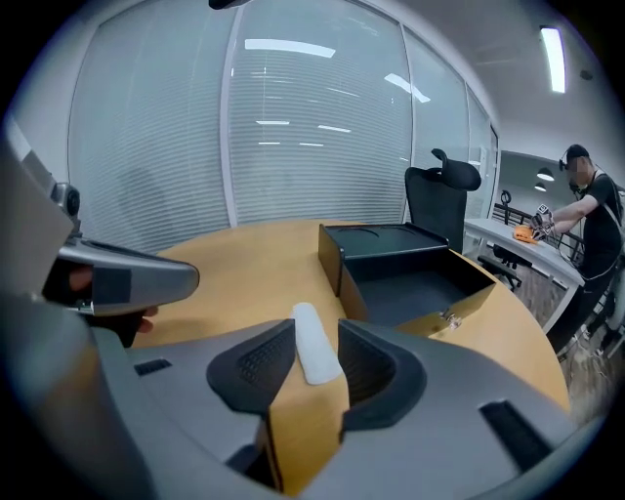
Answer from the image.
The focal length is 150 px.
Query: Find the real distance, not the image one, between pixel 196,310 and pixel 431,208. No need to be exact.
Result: 847 mm.
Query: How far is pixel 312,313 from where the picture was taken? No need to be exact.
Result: 178 mm.
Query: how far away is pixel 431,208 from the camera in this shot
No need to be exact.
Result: 555 mm.
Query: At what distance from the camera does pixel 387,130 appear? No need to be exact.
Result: 666 mm.
